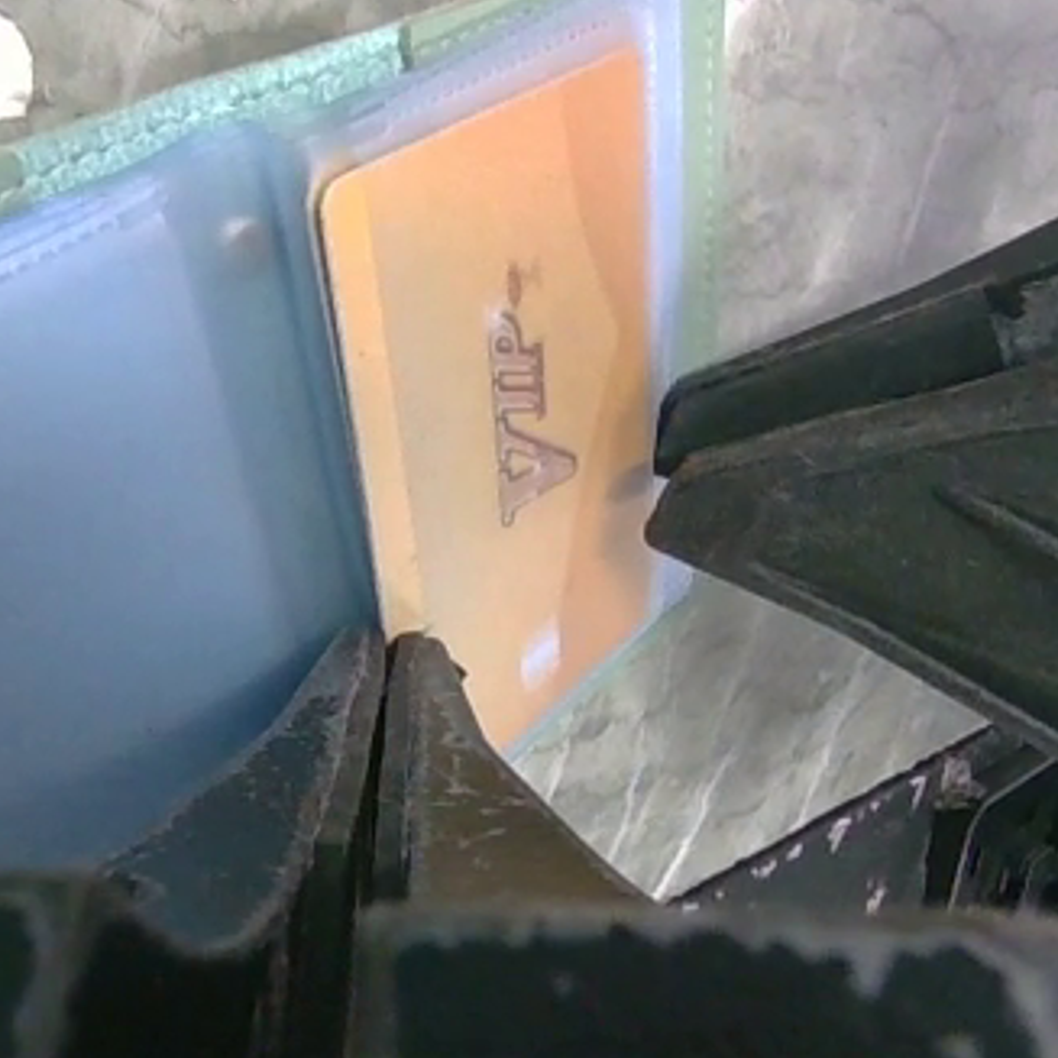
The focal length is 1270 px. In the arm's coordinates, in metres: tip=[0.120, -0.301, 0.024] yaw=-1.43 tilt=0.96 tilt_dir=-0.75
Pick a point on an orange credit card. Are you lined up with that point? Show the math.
Orange credit card: at (490, 250)
Going straight down, the gripper lands at: (357, 636)
Offset right in the image ≈ 0.007 m
Offset up in the image ≈ 0.049 m
Image right, in the arm's axes = (cos(yaw), sin(yaw)) = (cos(-1.43), sin(-1.43)) = (0.140, -0.990)
Image up, in the arm's axes = (-sin(yaw), cos(yaw)) = (0.990, 0.140)
Move = offset right × image right + offset up × image up = 0.007 × (0.140, -0.990) + 0.049 × (0.990, 0.140) = (0.049, 0.000) m
New position = tip + move = (0.120, -0.301) + (0.049, 0.000) = (0.169, -0.301) m
Distance to move = √(0.049² + 0.000²) = 0.049 m
Lined up (within 0.02 m)? 0.049 ≥ 0.02, so no
